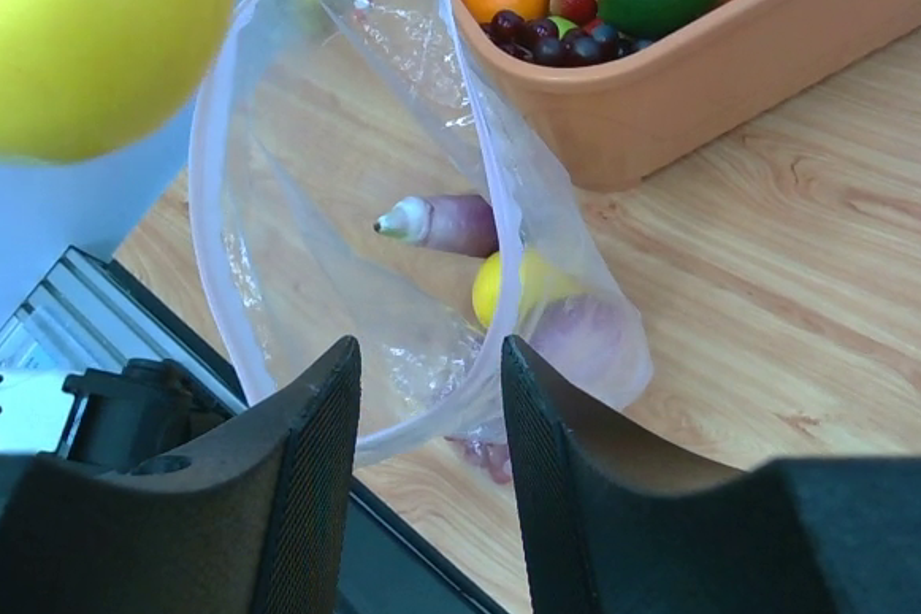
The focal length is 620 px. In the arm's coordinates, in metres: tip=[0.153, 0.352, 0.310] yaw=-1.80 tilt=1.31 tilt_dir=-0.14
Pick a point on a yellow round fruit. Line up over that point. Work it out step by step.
Yellow round fruit: at (84, 7)
Going straight down, the gripper lands at: (581, 484)
Error right in the image ≈ -0.021 m
Error up in the image ≈ 0.027 m
Image right, in the arm's axes = (cos(yaw), sin(yaw)) = (cos(-1.80), sin(-1.80)) = (-0.227, -0.974)
Image up, in the arm's axes = (-sin(yaw), cos(yaw)) = (0.974, -0.227)
Move = error right × image right + error up × image up = -0.021 × (-0.227, -0.974) + 0.027 × (0.974, -0.227) = (0.031, 0.014) m
New position = tip + move = (0.153, 0.352) + (0.031, 0.014) = (0.184, 0.366) m
Distance to move = √(0.031² + 0.014²) = 0.034 m
Lined up before moving (within 0.02 m)? 0.034 ≥ 0.02, so no
